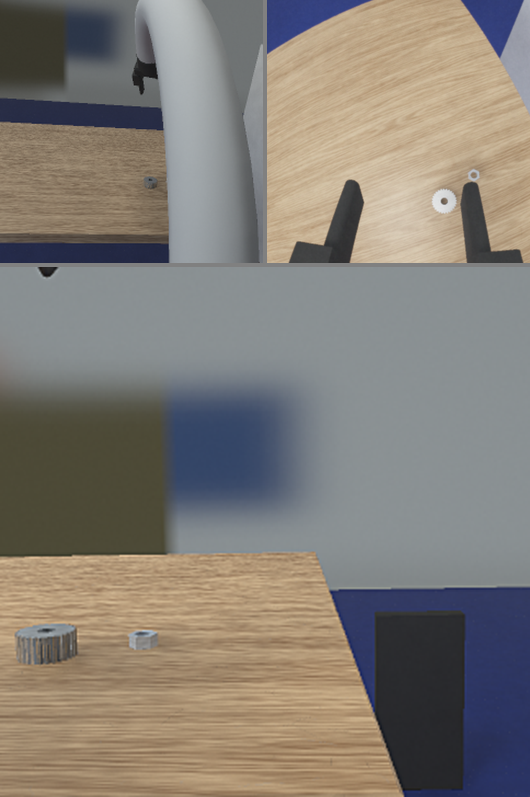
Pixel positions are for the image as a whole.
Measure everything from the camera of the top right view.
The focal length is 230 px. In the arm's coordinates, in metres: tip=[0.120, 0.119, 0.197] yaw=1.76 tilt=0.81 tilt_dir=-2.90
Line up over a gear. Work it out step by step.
Gear: at (448, 204)
Spot straight below the gripper: (430, 190)
Gap right in the image ≈ 0.032 m
Gap up in the image ≈ -0.024 m
Image right, in the arm's axes = (cos(yaw), sin(yaw)) = (cos(1.76), sin(1.76)) = (-0.188, 0.982)
Image up, in the arm's axes = (-sin(yaw), cos(yaw)) = (-0.982, -0.188)
Move = gap right × image right + gap up × image up = 0.032 × (-0.188, 0.982) + (-0.024) × (-0.982, -0.188) = (0.018, 0.036) m
New position = tip + move = (0.120, 0.119) + (0.018, 0.036) = (0.138, 0.155) m
Length of the move = √(0.018² + 0.036²) = 0.040 m
Already lined up (within 0.02 m)? 0.040 ≥ 0.02, so no
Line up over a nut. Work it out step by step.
Nut: at (477, 173)
Spot straight below the gripper: (430, 190)
Gap right in the image ≈ 0.085 m
Gap up in the image ≈ 0.031 m
Image right, in the arm's axes = (cos(yaw), sin(yaw)) = (cos(1.76), sin(1.76)) = (-0.188, 0.982)
Image up, in the arm's axes = (-sin(yaw), cos(yaw)) = (-0.982, -0.188)
Move = gap right × image right + gap up × image up = 0.085 × (-0.188, 0.982) + 0.031 × (-0.982, -0.188) = (-0.046, 0.078) m
New position = tip + move = (0.120, 0.119) + (-0.046, 0.078) = (0.074, 0.197) m
Length of the move = √((-0.046)² + 0.078²) = 0.091 m
Already lined up (within 0.02 m)? 0.091 ≥ 0.02, so no
